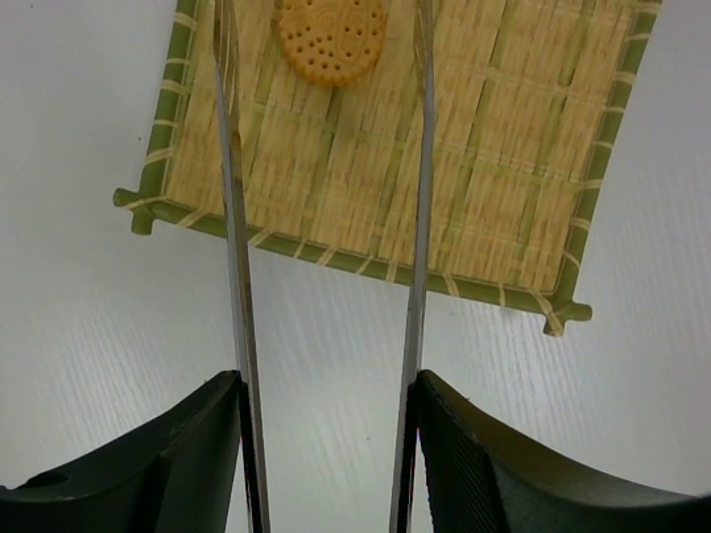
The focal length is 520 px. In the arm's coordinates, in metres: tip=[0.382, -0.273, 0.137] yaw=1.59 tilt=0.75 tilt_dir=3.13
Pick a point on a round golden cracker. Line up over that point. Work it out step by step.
Round golden cracker: pixel (331, 38)
Spot straight below the gripper: (320, 326)
Offset right in the picture ~ 0.006 m
Offset up in the picture ~ 0.133 m
Picture right, in the arm's axes = (cos(yaw), sin(yaw)) = (cos(1.59), sin(1.59)) = (-0.019, 1.000)
Picture up, in the arm's axes = (-sin(yaw), cos(yaw)) = (-1.000, -0.019)
Move = offset right * picture right + offset up * picture up = 0.006 * (-0.019, 1.000) + 0.133 * (-1.000, -0.019) = (-0.133, 0.003) m
Goal = tip + move = (0.382, -0.273) + (-0.133, 0.003) = (0.249, -0.270) m
Length of the move = sqrt((-0.133)**2 + 0.003**2) = 0.133 m
Lined up before moving (within 0.02 m)? 0.133 >= 0.02, so no
